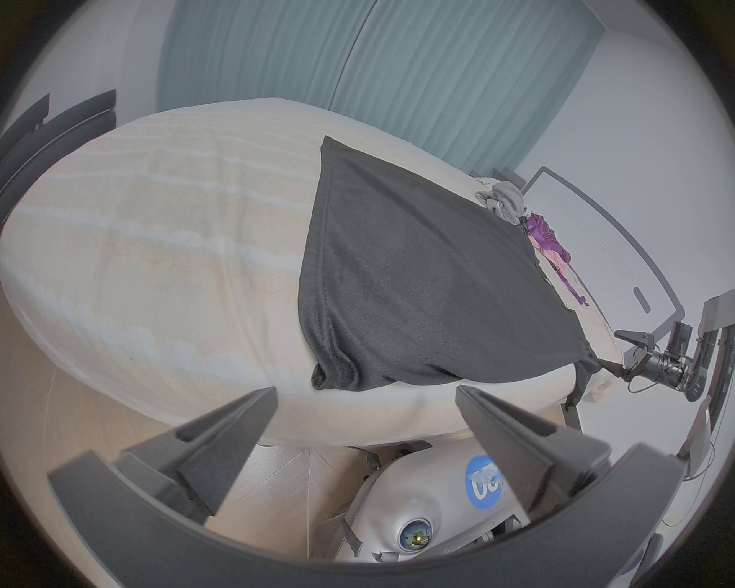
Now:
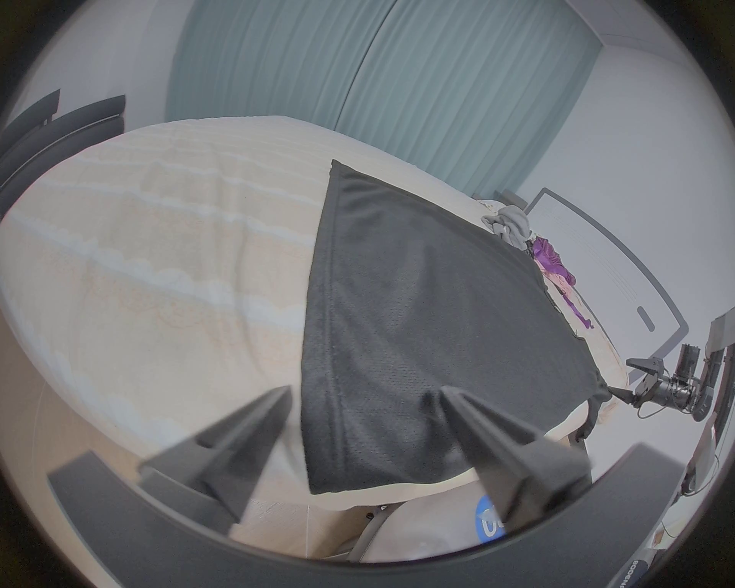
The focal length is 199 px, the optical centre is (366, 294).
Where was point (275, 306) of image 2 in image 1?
[271, 255]
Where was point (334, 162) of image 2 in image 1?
[327, 138]
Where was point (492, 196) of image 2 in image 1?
[490, 174]
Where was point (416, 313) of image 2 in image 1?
[394, 264]
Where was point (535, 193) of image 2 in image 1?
[534, 171]
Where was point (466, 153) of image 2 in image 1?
[463, 131]
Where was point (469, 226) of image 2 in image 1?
[460, 200]
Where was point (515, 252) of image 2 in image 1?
[507, 226]
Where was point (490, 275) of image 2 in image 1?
[475, 241]
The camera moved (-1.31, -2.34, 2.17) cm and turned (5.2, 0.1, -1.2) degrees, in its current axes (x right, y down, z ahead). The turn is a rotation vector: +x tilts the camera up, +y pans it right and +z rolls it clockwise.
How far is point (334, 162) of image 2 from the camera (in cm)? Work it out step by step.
In image 1: (327, 138)
Lens distortion: too large to triangulate
Estimated depth ≈ 33.6 cm
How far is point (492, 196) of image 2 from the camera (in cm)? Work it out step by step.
In image 1: (490, 174)
Lens distortion: too large to triangulate
Estimated depth ≈ 162.5 cm
